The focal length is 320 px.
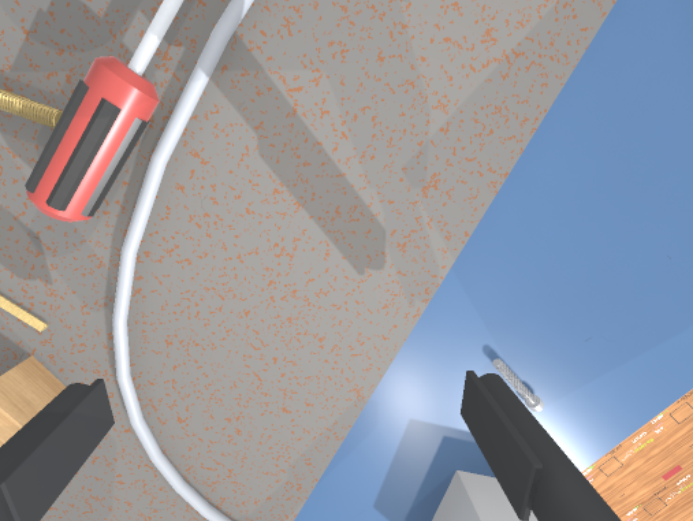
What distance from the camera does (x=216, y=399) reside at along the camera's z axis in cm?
13.1

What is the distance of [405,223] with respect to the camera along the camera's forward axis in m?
0.119

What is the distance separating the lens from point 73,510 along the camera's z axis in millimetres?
139

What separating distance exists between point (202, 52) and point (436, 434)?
0.172 metres

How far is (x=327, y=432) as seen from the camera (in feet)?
0.460

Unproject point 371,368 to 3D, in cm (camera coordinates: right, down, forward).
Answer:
(1.0, 4.5, 13.4)

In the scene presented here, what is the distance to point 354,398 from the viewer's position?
0.137 m

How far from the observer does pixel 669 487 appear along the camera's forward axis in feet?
3.610

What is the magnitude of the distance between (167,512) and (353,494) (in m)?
0.087

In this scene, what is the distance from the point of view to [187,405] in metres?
0.130

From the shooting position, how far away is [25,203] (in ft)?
0.341

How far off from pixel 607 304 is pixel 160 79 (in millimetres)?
185

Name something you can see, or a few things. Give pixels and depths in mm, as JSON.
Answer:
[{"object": "bolt", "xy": [518, 386], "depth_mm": 139}, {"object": "cube", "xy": [3, 406], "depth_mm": 102}, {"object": "screwdriver", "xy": [107, 115], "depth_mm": 84}]

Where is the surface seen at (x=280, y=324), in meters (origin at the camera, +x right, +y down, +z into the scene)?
(-0.026, 0.025, 0.125)
